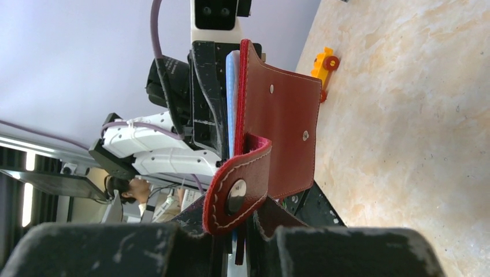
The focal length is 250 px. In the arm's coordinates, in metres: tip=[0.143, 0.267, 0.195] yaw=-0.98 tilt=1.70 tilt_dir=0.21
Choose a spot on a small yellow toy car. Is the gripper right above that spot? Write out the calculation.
Small yellow toy car: pixel (327, 62)
Where the gripper would land: (481, 246)
Gap right in the image ~ 0.063 m, after correcting for the viewing angle (in raw pixels, the point is left of the landing spot)
Gap up in the image ~ 0.355 m
Image right, in the arm's axes = (cos(yaw), sin(yaw)) = (cos(-0.98), sin(-0.98)) = (0.557, -0.830)
Image up, in the arm's axes = (-sin(yaw), cos(yaw)) = (0.830, 0.557)
Move = gap right * image right + gap up * image up = 0.063 * (0.557, -0.830) + 0.355 * (0.830, 0.557) = (0.330, 0.145) m
Target = tip + move = (0.143, 0.267) + (0.330, 0.145) = (0.473, 0.412) m
Length of the move = sqrt(0.330**2 + 0.145**2) = 0.360 m
Lined up (within 0.02 m)? 0.360 >= 0.02, so no
